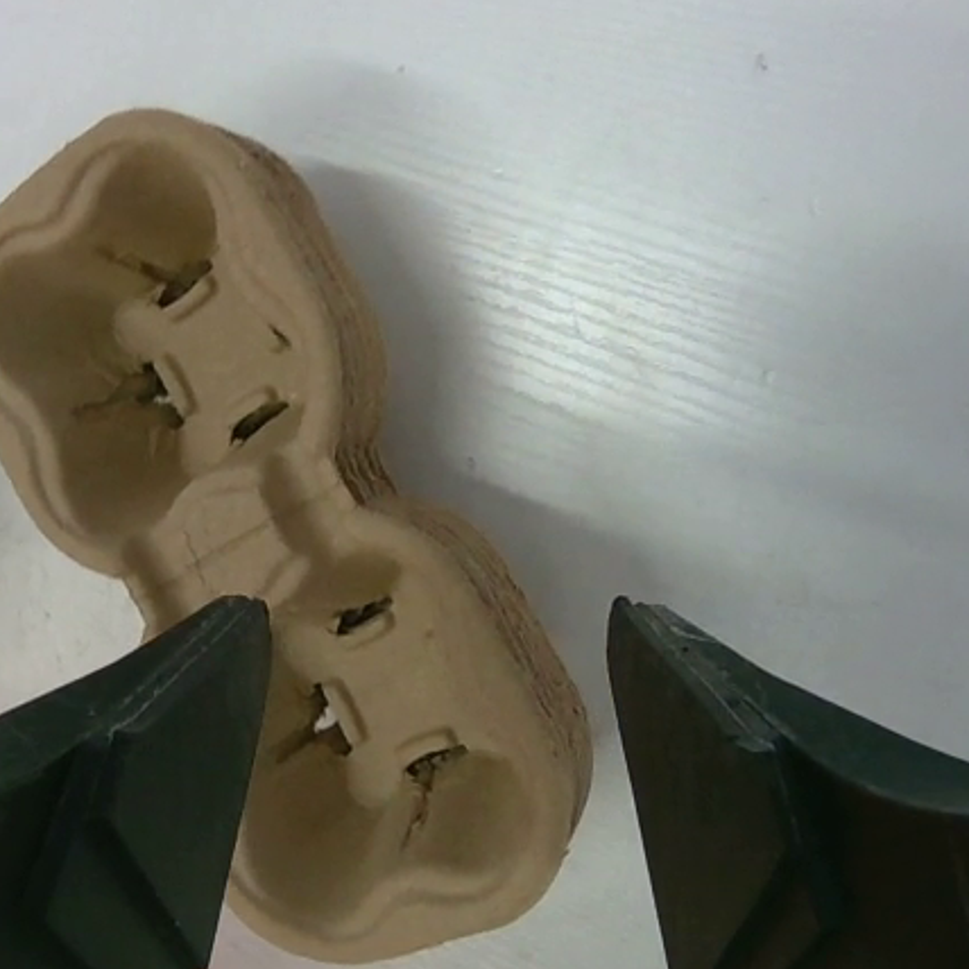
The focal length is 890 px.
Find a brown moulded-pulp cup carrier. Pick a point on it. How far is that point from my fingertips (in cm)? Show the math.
Where the fingertips would meet: pixel (423, 571), depth ≈ 14.9 cm
Brown moulded-pulp cup carrier: pixel (170, 354), depth ≈ 26.6 cm
Ahead = object depth - fingertip depth = 26.6 - 14.9 = 11.7 cm
Right of the fingertips ≈ -7.8 cm
Down from the fingertips ≈ -5.0 cm
Straight-line distance = √(ahead² + right² + down²) = √(11.7² + (-7.8)² + (-5.0)²) = 14.9 cm
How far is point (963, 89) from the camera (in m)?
0.211
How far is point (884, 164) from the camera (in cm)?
21.8
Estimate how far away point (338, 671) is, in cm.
25.8
